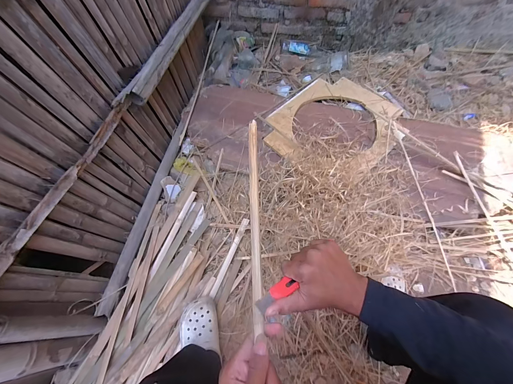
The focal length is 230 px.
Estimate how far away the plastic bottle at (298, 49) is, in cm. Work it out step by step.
Endpoints: (282, 44), (310, 51)
Physical size: about 15.0 cm
Size in the image = sqrt((310 - 282)^2 + (51 - 44)^2) = 29 px
Distance = focal length * physical size / size in the image = 230 * 15.0 / 29 = 119.0 cm
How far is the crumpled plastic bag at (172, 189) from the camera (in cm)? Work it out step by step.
Endpoints: (169, 176), (169, 203)
Physical size: about 10.6 cm
Size in the image = 203 - 176 = 27 px
Distance = focal length * physical size / size in the image = 230 * 10.6 / 27 = 90.3 cm
